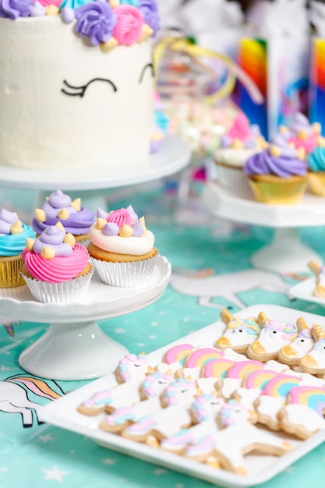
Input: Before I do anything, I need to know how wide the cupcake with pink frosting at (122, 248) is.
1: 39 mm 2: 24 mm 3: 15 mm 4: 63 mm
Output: 4
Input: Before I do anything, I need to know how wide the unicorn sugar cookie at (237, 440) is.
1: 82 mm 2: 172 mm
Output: 1
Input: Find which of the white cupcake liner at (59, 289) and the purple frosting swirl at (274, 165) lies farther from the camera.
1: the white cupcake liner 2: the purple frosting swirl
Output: 2
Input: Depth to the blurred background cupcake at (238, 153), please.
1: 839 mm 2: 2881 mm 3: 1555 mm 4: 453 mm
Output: 3
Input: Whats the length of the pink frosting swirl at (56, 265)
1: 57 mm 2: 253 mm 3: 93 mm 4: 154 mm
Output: 1
